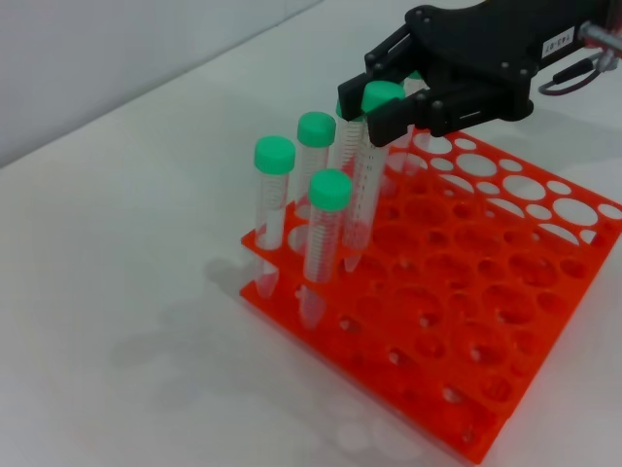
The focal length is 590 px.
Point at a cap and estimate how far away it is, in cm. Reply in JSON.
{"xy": [275, 151], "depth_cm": 29.0}
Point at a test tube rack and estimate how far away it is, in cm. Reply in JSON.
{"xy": [489, 248], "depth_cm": 37.3}
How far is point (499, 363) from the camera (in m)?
0.310
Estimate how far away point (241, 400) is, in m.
0.319
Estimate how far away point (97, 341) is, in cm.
33.8
